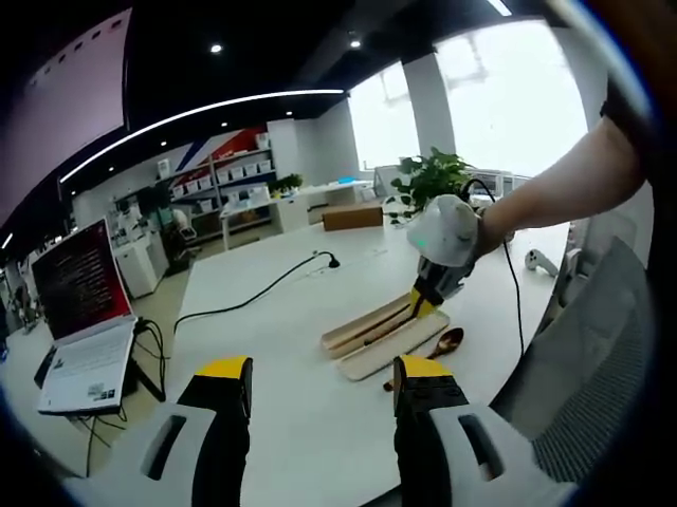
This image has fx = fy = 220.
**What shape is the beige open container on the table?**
It is a long, narrow rectangle with rounded ends.

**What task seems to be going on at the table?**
Someone seems to be using a hand-held gripper to handle utensils at a long, open case.

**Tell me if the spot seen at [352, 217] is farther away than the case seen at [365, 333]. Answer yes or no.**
Yes.

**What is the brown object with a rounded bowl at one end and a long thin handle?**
A wooden spoon

